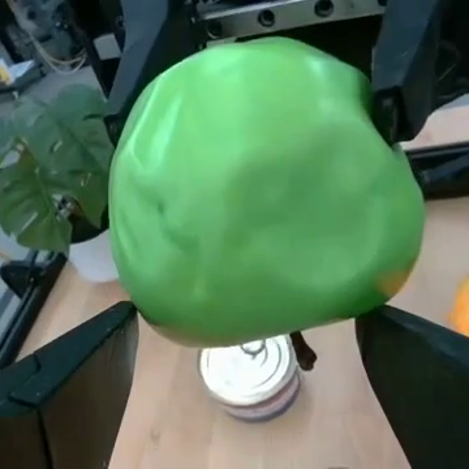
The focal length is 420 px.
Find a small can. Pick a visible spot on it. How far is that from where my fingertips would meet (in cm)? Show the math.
Where the fingertips would meet: at (245, 312), depth: about 11.0 cm
Small can: at (249, 379), depth: about 32.9 cm
Forward = object depth - fingertip depth = 32.9 - 11.0 = 21.9 cm
Right of the fingertips: about 2.3 cm
Down from the fingertips: about 9.1 cm
Total distance = sqrt(forward^2 + right^2 + down^2) = sqrt(21.9^2 + 2.3^2 + 9.1^2) = 23.8 cm
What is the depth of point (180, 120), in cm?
8.2
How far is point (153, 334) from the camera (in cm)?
44.4
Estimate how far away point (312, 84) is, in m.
0.078
